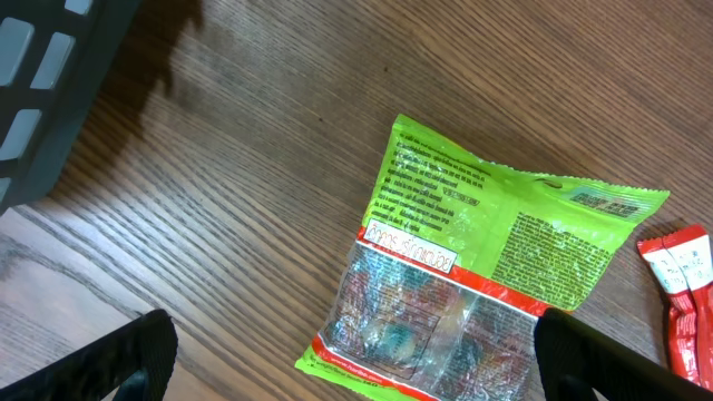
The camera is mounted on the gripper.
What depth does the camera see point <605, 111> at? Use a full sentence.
Along the camera's viewing axis, point <605, 111> is 199 mm out.

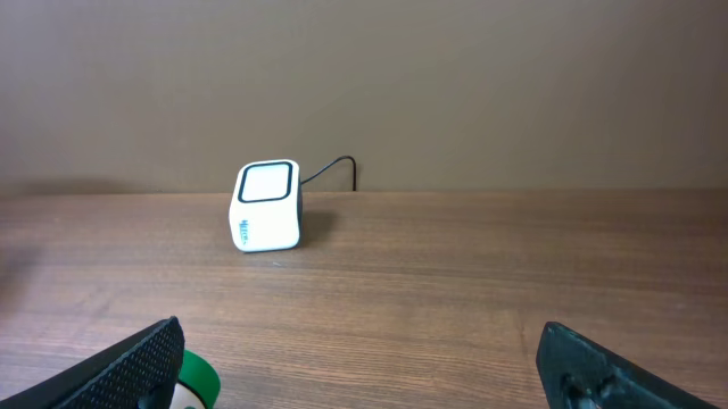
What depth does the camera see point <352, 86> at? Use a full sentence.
Along the camera's viewing axis, point <352, 86> is 572 mm out.

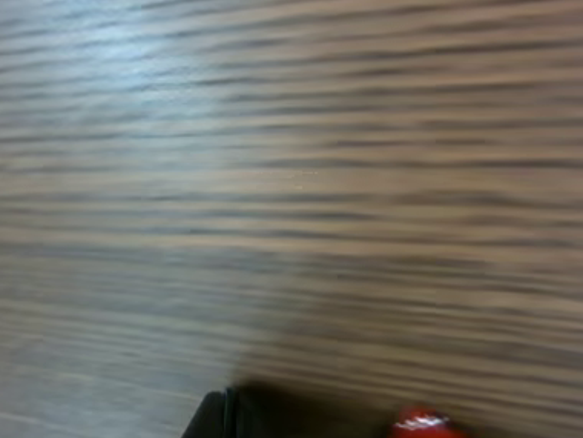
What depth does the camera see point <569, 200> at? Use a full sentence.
Along the camera's viewing axis, point <569, 200> is 74 mm out.

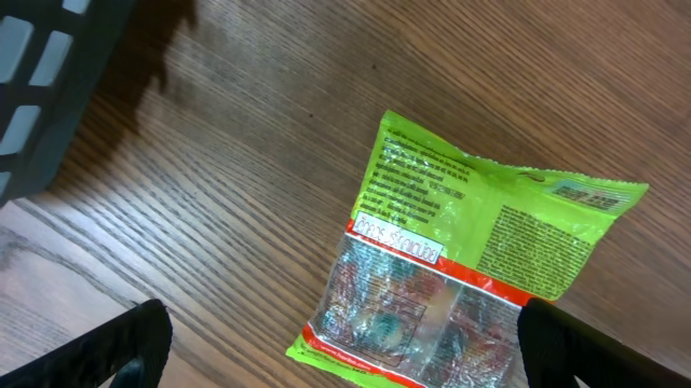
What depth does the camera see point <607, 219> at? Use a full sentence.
Along the camera's viewing axis, point <607, 219> is 192 mm out.

